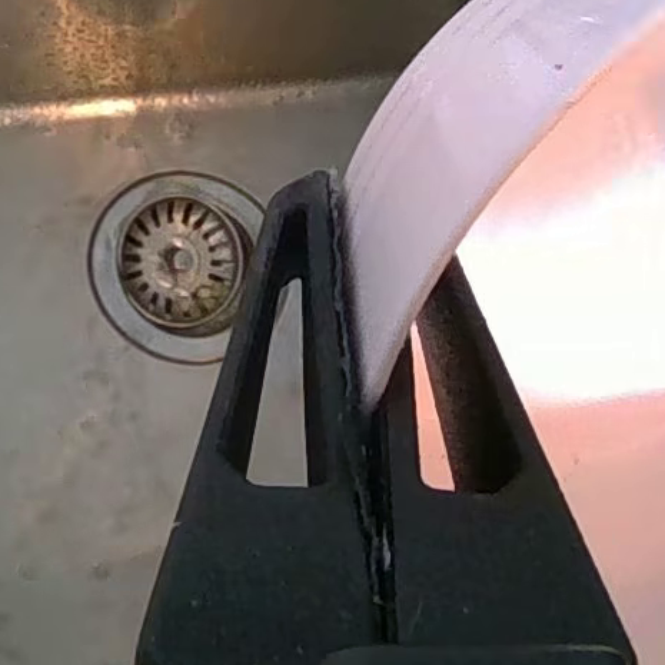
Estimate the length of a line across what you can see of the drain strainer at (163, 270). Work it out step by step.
Real span ≈ 11.0 cm
Edges: (142, 348), (191, 173)
Span in pixels = sqrt((191 - 142)^2 + (348 - 173)^2) = 182 px
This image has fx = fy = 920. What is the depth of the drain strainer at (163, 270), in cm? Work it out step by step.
Depth = focal length * real span / span in pixels = 920 * 11.0 / 182 = 55.6 cm
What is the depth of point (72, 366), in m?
0.506
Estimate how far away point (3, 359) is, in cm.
49.7
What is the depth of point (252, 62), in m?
0.552
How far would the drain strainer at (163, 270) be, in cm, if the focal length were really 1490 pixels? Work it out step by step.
Depth = focal length * real span / span in pixels = 1490 * 11.0 / 182 = 90.1 cm
